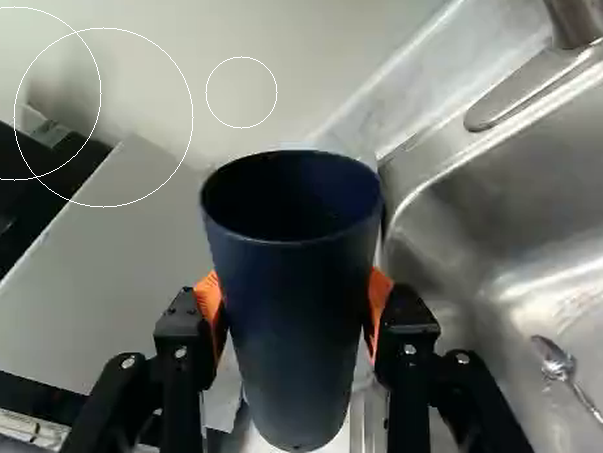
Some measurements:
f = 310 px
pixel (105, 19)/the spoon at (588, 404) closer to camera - The spoon at (588, 404)
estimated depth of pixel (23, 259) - 0.320 m
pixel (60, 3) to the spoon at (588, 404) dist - 0.804 m
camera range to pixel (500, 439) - 0.095 m
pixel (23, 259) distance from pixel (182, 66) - 0.331 m
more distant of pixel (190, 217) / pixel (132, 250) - Pixel (190, 217)
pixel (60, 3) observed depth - 0.409 m
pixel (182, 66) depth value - 0.459 m
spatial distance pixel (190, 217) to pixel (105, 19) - 0.305 m
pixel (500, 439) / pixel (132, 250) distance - 0.411 m
